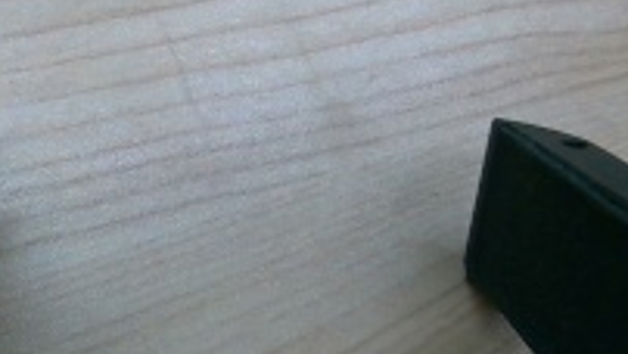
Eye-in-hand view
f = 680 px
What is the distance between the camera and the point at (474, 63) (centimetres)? The camera sees the point at (474, 63) at a depth of 13.4 centimetres.
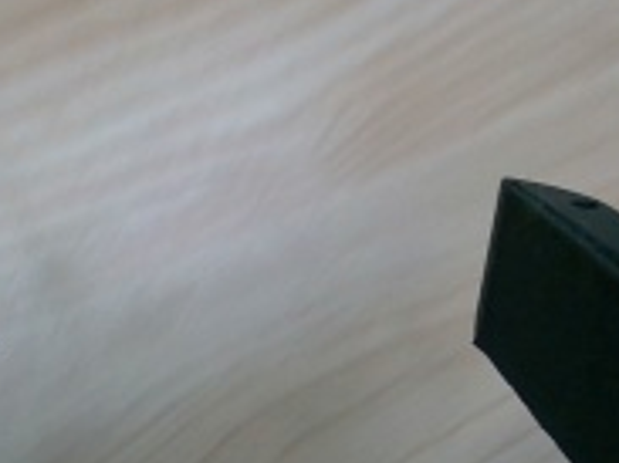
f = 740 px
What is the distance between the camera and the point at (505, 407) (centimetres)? The camera sees the point at (505, 407) at a depth of 14.9 centimetres.
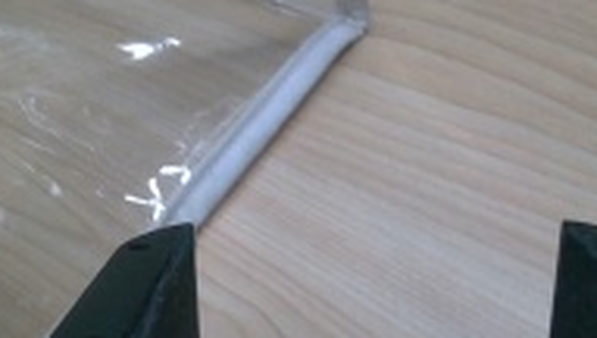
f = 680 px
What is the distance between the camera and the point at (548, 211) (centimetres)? The camera sees the point at (548, 211) at a depth of 18.4 centimetres.
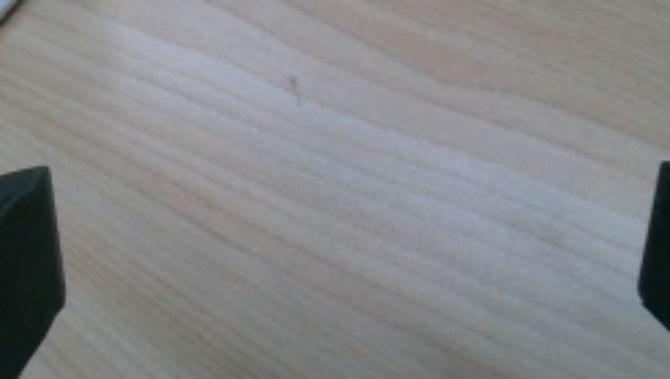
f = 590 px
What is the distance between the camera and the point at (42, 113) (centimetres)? The camera sees the point at (42, 113) at a depth of 16.2 centimetres.
